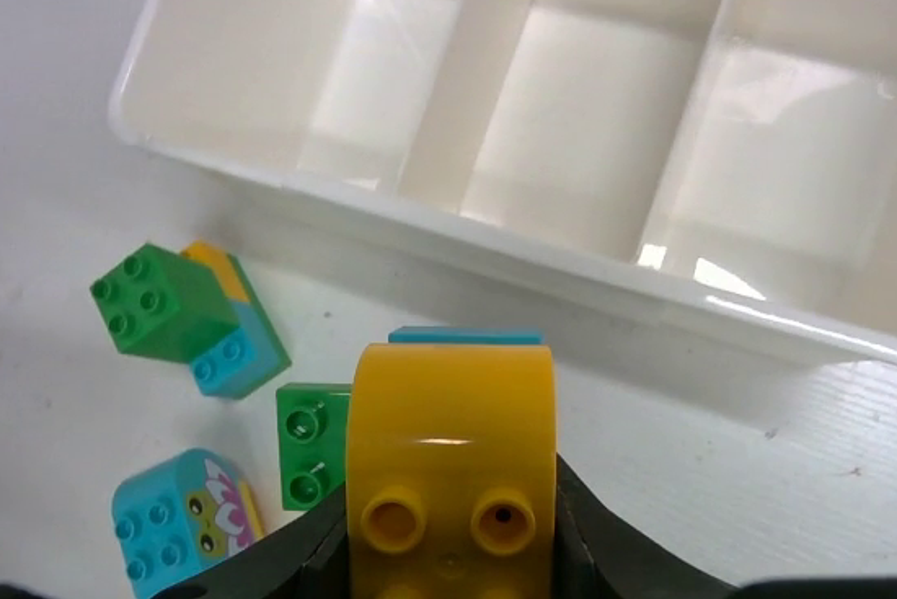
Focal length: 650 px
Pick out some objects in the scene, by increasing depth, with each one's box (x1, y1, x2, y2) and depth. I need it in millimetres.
blue toy block: [388, 326, 543, 344]; 131 mm
green toy block: [276, 384, 351, 511]; 155 mm
green toy block: [91, 243, 238, 364]; 238 mm
blue toy block: [191, 300, 290, 400]; 274 mm

